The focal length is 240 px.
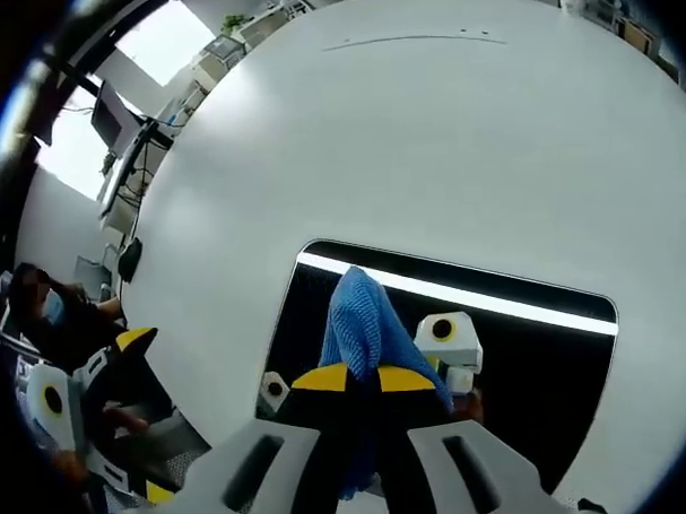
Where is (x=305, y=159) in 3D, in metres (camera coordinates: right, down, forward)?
(-0.035, -0.090, 0.206)

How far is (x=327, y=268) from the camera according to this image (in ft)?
0.523

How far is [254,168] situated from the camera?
23.5 centimetres

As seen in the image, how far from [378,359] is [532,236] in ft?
0.396

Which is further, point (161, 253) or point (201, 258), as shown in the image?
point (161, 253)

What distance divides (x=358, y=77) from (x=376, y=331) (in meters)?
0.279

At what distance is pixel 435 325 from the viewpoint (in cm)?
11.8

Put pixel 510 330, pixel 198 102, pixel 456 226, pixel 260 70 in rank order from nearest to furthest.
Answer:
1. pixel 510 330
2. pixel 456 226
3. pixel 260 70
4. pixel 198 102

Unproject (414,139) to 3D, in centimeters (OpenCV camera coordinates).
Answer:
(5.7, -9.5, 16.8)

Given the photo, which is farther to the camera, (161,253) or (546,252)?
(161,253)

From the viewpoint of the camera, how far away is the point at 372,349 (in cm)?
9.4

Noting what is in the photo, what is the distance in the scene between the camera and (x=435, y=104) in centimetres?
17.2

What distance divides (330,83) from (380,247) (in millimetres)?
236

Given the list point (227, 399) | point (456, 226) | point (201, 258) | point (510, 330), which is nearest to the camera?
point (510, 330)

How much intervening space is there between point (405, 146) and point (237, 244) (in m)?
0.170

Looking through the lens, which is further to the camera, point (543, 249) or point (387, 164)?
point (387, 164)

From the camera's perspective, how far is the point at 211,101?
48.2 centimetres

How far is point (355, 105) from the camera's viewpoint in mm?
207

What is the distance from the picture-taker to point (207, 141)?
34.4cm

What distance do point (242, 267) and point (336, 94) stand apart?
21.4cm

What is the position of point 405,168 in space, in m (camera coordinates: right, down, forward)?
(0.046, -0.065, 0.163)

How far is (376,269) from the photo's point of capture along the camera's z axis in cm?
14.6

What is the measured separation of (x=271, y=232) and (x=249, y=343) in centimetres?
9.5
